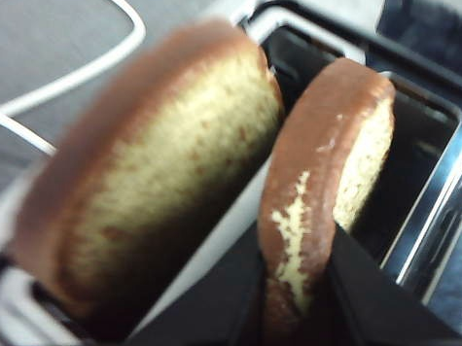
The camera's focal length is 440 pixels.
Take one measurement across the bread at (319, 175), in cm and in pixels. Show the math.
True size: about 5.3 cm
Opposite edges: (265, 295), (368, 68)
Size in the image = sqrt((368 - 265)^2 + (295 - 68)^2) = 249 px
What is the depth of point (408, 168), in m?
0.176
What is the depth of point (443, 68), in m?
0.190
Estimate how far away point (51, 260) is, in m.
0.121
